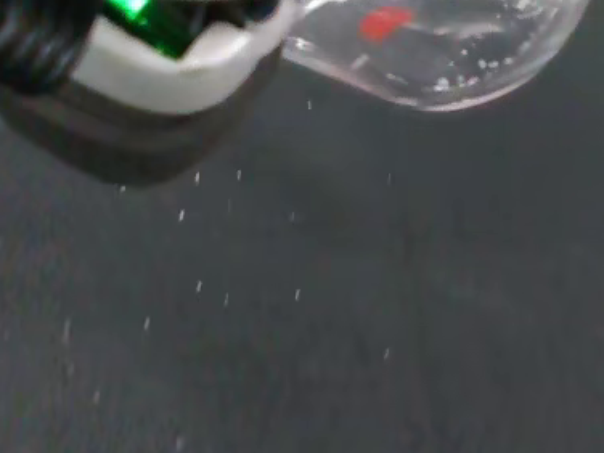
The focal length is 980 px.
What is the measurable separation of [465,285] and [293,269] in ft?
0.134

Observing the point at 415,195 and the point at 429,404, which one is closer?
the point at 429,404

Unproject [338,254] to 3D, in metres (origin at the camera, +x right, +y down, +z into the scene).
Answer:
(0.008, 0.006, 0.210)

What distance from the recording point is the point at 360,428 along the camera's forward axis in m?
0.175

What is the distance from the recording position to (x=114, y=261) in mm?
187

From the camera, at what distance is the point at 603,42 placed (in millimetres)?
385

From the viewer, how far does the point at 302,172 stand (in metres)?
0.232

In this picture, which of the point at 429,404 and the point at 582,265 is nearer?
the point at 429,404

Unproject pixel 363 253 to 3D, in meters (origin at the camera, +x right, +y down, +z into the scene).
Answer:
(0.013, 0.006, 0.213)

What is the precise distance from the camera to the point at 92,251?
7.37 inches

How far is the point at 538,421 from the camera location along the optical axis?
190mm

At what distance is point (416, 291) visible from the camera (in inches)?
8.18

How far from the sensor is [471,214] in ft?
0.792

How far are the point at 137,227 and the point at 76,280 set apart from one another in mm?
21

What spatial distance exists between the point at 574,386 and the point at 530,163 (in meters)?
0.090

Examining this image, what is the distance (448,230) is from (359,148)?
0.034 meters

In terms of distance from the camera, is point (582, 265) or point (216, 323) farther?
point (582, 265)

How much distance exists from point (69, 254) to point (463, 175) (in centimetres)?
11.2

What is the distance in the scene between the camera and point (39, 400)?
16.0cm

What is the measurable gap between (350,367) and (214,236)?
0.130 feet

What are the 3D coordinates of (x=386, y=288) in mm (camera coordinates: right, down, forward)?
(18, 13, 205)
